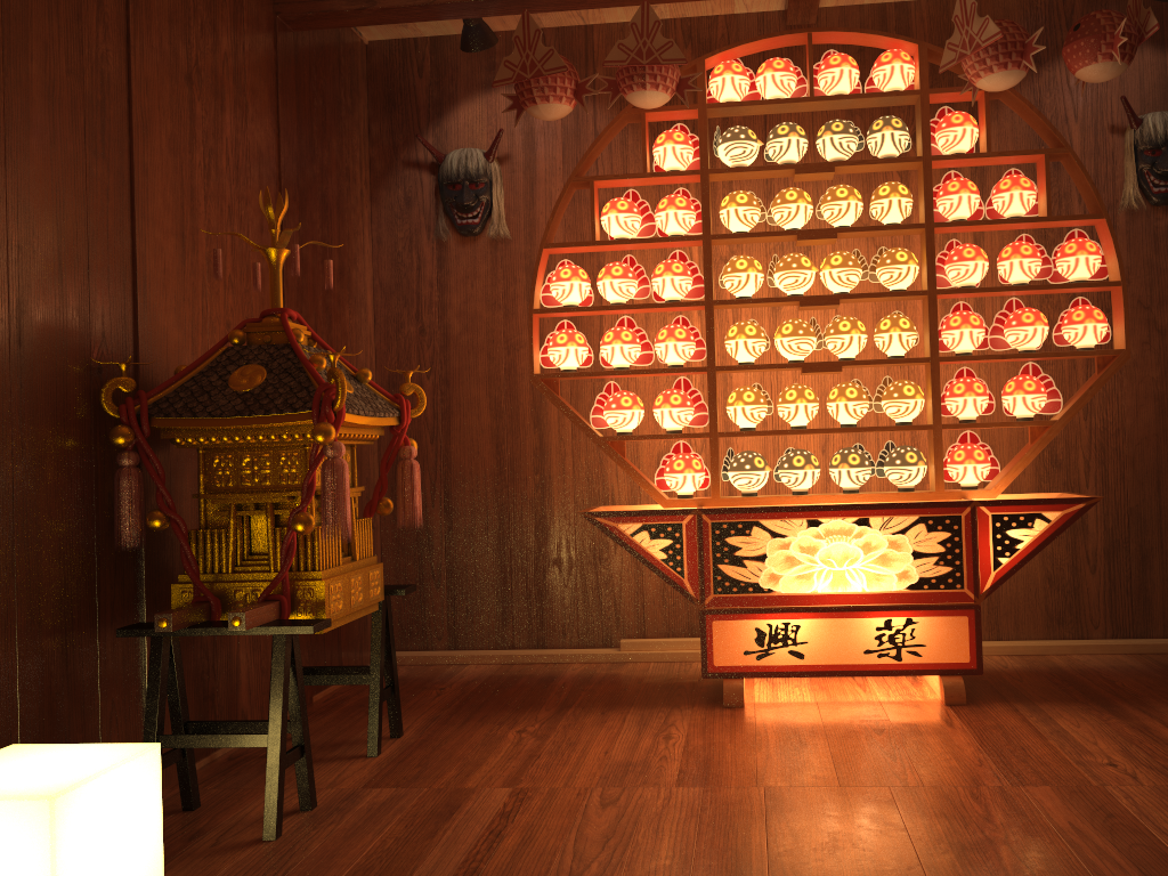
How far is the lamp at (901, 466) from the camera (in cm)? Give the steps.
Edges: (880, 451), (922, 479)
Real size ≈ 16.7 cm
Size in pixels = √((922 - 880)² + (479 - 451)²) = 50 px
Focal length ≈ 1010 px
Depth = focal length · real size / size in pixels = 1010 · 16.7 / 50 = 337.3 cm
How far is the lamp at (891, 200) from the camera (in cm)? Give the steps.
Edges: (869, 202), (913, 202)
Real size ≈ 14.5 cm
Size in pixels = 913 - 869 = 44 px
Depth = focal length · real size / size in pixels = 1010 · 14.5 / 44 = 332.8 cm
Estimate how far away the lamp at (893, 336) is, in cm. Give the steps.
Edges: (879, 349), (911, 320)
Real size ≈ 14.3 cm
Size in pixels = √((911 - 879)² + (349 - 320)²) = 43 px
Depth = focal length · real size / size in pixels = 1010 · 14.3 / 43 = 335.9 cm
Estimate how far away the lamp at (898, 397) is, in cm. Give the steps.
Edges: (877, 386), (920, 412)
Real size ≈ 16.5 cm
Size in pixels = √((920 - 877)² + (412 - 386)²) = 50 px
Depth = focal length · real size / size in pixels = 1010 · 16.5 / 50 = 333.3 cm
